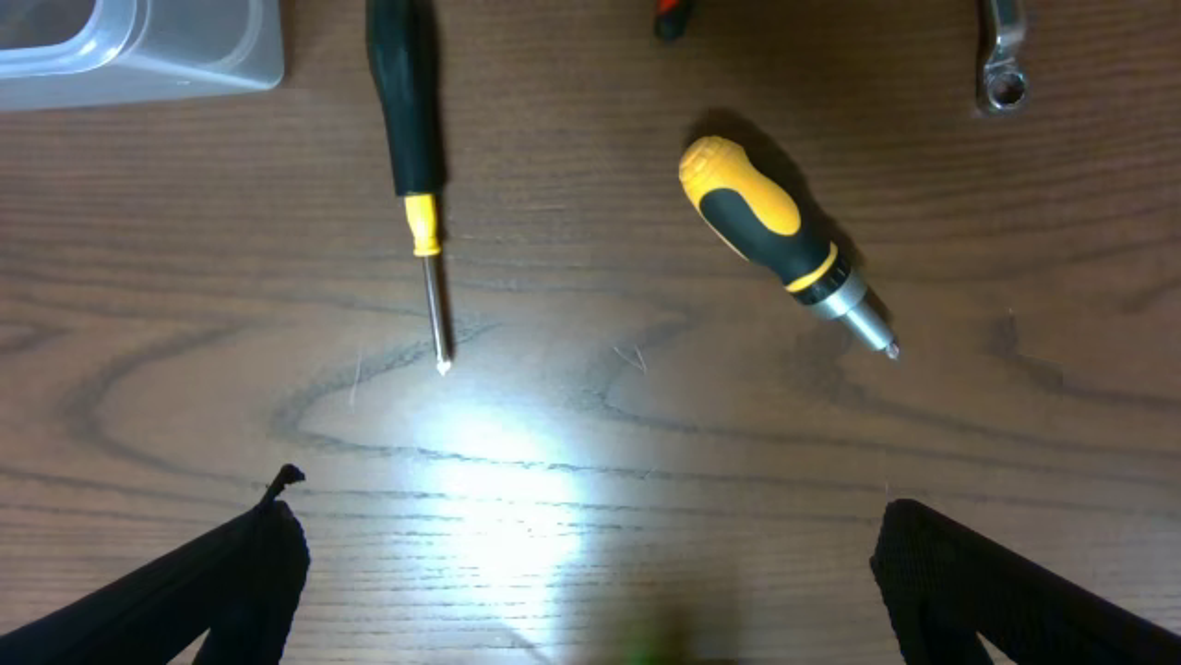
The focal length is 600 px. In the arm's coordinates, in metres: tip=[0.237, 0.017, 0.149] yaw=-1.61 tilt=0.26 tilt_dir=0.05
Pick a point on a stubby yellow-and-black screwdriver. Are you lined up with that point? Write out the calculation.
Stubby yellow-and-black screwdriver: pixel (744, 204)
Where the gripper would land: (596, 347)
Gap right in the image ~ 0.053 m
Gap up in the image ~ 0.058 m
Image right, in the arm's axes = (cos(yaw), sin(yaw)) = (cos(-1.61), sin(-1.61)) = (-0.039, -0.999)
Image up, in the arm's axes = (-sin(yaw), cos(yaw)) = (0.999, -0.039)
Move = gap right * image right + gap up * image up = 0.053 * (-0.039, -0.999) + 0.058 * (0.999, -0.039) = (0.056, -0.055) m
New position = tip + move = (0.237, 0.017) + (0.056, -0.055) = (0.293, -0.038) m
Distance to move = sqrt(0.056**2 + (-0.055)**2) = 0.078 m
Lined up (within 0.02 m)? 0.078 >= 0.02, so no
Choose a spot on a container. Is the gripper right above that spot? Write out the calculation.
Container: pixel (93, 52)
Where the gripper would land: (596, 347)
Gap right in the image ~ -0.124 m
Gap up in the image ~ 0.092 m
Image right, in the arm's axes = (cos(yaw), sin(yaw)) = (cos(-1.61), sin(-1.61)) = (-0.039, -0.999)
Image up, in the arm's axes = (-sin(yaw), cos(yaw)) = (0.999, -0.039)
Move = gap right * image right + gap up * image up = -0.124 * (-0.039, -0.999) + 0.092 * (0.999, -0.039) = (0.097, 0.120) m
New position = tip + move = (0.237, 0.017) + (0.097, 0.120) = (0.334, 0.137) m
Distance to move = sqrt(0.097**2 + 0.120**2) = 0.154 m
Lined up (within 0.02 m)? 0.154 >= 0.02, so no
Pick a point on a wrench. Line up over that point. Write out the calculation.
Wrench: pixel (1002, 89)
Where the gripper would land: (596, 347)
Gap right in the image ~ 0.153 m
Gap up in the image ~ 0.102 m
Image right, in the arm's axes = (cos(yaw), sin(yaw)) = (cos(-1.61), sin(-1.61)) = (-0.039, -0.999)
Image up, in the arm's axes = (-sin(yaw), cos(yaw)) = (0.999, -0.039)
Move = gap right * image right + gap up * image up = 0.153 * (-0.039, -0.999) + 0.102 * (0.999, -0.039) = (0.096, -0.157) m
New position = tip + move = (0.237, 0.017) + (0.096, -0.157) = (0.333, -0.140) m
Distance to move = sqrt(0.096**2 + (-0.157)**2) = 0.184 m
Lined up already (within 0.02 m)? 0.184 >= 0.02, so no
